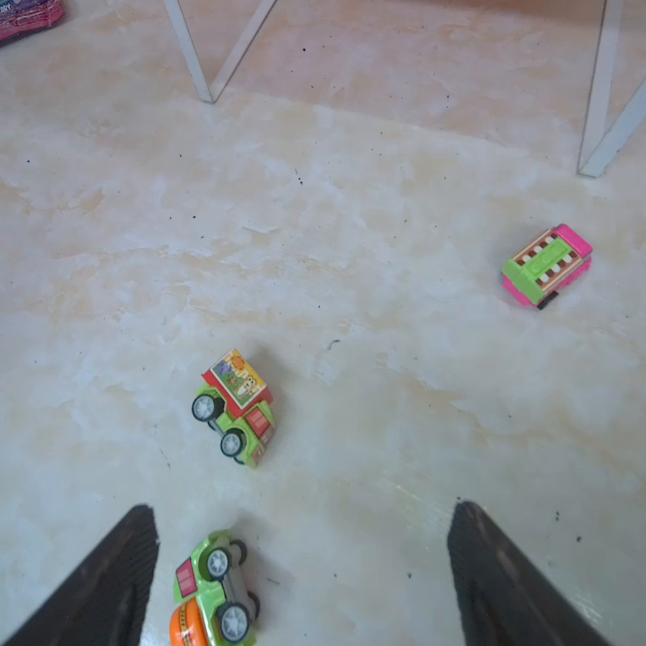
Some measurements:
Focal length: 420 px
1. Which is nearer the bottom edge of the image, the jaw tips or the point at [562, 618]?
The point at [562, 618] is closer to the bottom edge than the jaw tips.
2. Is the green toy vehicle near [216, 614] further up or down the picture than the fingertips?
The green toy vehicle near [216, 614] is further down in the picture.
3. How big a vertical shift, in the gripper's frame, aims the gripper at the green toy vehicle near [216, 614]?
That's 11.5 centimeters down, gripper frame.
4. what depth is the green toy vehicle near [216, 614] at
It's 18.3 centimeters away.
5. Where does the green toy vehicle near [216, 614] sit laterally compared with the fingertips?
It's 3.6 centimeters to the left.
